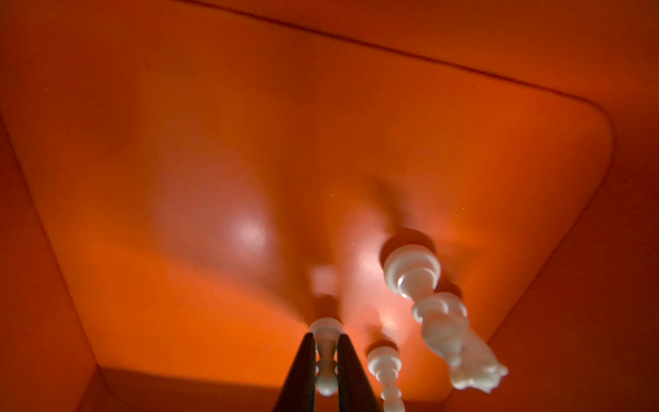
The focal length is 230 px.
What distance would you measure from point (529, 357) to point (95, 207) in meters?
0.17

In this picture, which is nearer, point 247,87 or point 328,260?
point 247,87

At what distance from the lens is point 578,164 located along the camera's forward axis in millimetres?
73

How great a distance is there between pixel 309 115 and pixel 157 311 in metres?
0.10

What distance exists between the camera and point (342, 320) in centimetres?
10.2

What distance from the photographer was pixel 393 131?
68mm

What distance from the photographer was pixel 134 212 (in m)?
0.08

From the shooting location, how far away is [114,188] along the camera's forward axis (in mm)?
75

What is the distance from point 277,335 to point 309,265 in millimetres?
41

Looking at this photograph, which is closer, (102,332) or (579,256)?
(579,256)

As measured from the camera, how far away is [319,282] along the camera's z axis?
0.09m

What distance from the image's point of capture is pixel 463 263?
0.292 ft

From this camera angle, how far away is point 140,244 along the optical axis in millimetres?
84

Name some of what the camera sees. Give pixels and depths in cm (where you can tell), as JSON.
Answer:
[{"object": "knight", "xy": [463, 349]}, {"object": "white pawn", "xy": [325, 330], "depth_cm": 9.7}]

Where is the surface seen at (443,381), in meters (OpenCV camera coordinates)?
(0.062, 0.083, 0.122)

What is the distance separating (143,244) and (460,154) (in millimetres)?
112

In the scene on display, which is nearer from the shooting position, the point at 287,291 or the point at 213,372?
the point at 287,291

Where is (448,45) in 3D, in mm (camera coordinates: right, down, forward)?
(32, -41, 60)
